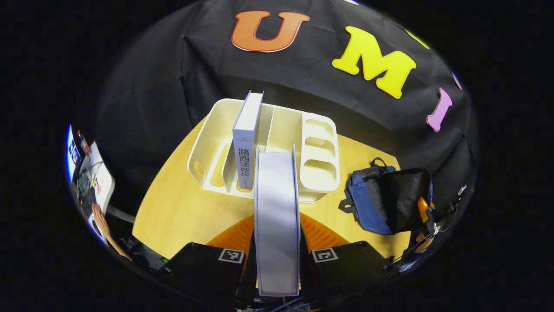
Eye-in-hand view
* **distance from the white book at 277,216 to the upright book at 248,143:** 148 mm
* **the table at 186,212-the white book at 277,216 closer to camera:** the white book
* **z offset the point at 347,204 from the bookshelf at 208,143:** 60 mm
* **the point at 201,145 distance from lens:** 301 mm
